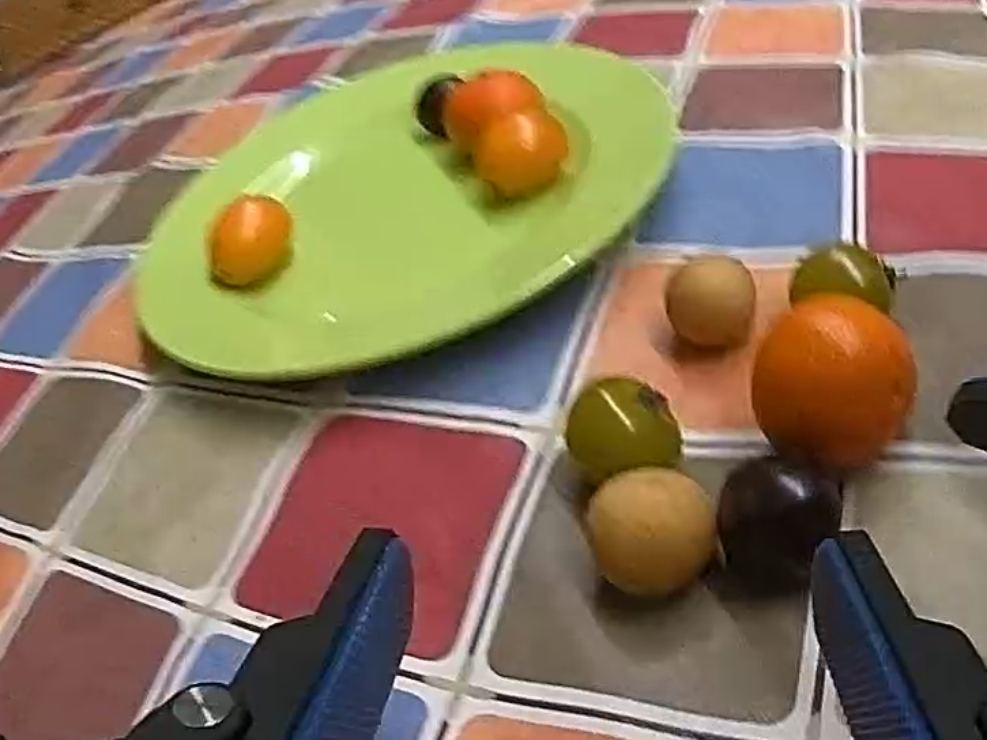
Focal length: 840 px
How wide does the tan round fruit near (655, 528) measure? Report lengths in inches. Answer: ~1.0 inches
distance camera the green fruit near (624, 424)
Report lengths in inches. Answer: ~7.5 inches
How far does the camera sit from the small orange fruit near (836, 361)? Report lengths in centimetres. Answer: ~17.7 centimetres
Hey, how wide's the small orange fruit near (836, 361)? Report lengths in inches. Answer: ~1.5 inches
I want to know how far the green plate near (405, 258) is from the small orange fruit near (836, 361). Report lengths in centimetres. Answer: ~17.0 centimetres
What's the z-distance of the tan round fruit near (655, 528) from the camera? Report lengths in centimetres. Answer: ~17.0 centimetres
